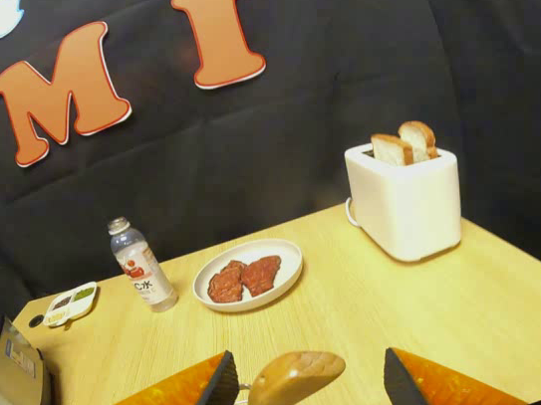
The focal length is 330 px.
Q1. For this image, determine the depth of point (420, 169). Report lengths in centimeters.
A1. Around 36.9 cm.

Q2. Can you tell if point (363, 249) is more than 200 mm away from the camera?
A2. Yes.

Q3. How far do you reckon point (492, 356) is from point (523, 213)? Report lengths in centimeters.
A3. Around 56.7 cm.

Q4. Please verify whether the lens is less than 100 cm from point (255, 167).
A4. Yes.

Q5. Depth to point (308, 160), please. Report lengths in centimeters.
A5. Around 74.1 cm.

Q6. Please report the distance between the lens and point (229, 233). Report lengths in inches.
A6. Around 30.8 in.

